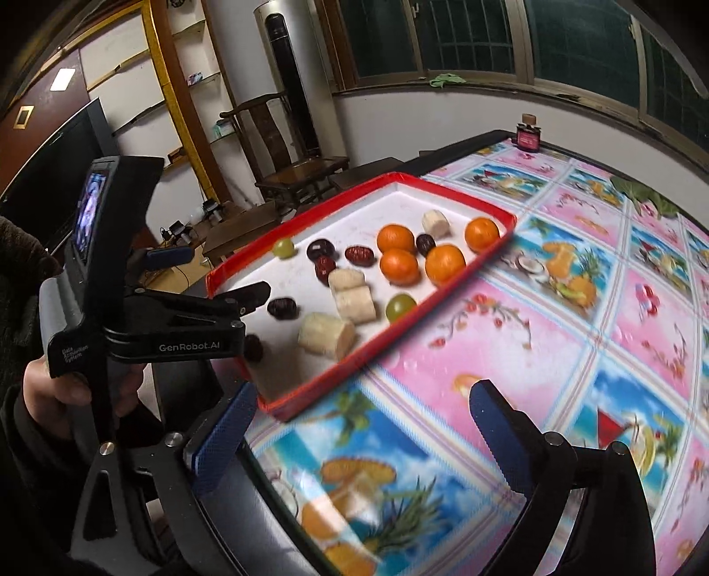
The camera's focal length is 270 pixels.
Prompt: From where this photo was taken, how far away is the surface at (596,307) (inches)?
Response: around 7.3 in

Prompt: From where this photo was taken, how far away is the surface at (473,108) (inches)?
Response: around 41.5 in

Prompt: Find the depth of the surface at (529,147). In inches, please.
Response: around 17.4 in

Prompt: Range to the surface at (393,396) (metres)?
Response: around 0.180 m

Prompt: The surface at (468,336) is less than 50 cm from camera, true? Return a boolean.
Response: true

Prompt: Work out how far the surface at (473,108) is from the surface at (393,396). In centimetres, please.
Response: around 149.9 cm

